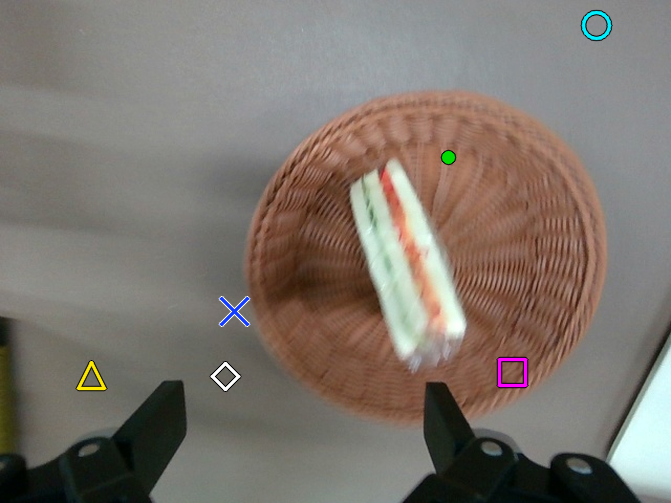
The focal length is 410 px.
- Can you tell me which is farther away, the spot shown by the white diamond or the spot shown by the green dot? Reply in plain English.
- Between the spot shown by the white diamond and the spot shown by the green dot, the greater distance from the camera belongs to the spot shown by the white diamond.
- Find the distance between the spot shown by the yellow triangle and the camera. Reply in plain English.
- The picture puts the spot shown by the yellow triangle at a depth of 17.4 inches.
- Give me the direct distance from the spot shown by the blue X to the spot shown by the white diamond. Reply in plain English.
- The distance from the spot shown by the blue X to the spot shown by the white diamond is 3.1 inches.
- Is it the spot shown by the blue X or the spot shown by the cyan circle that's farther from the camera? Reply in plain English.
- Of the spot shown by the blue X and the spot shown by the cyan circle, the more distant from the viewpoint is the spot shown by the blue X.
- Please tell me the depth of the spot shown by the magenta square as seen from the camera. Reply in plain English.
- Along the camera's viewing axis, the spot shown by the magenta square is 14.6 inches out.
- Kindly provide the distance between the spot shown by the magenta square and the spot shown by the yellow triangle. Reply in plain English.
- The direct distance between the spot shown by the magenta square and the spot shown by the yellow triangle works out to 17.1 inches.
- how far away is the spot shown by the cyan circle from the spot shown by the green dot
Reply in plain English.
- The vector from the spot shown by the green dot to the spot shown by the cyan circle has a length of 5.9 inches.
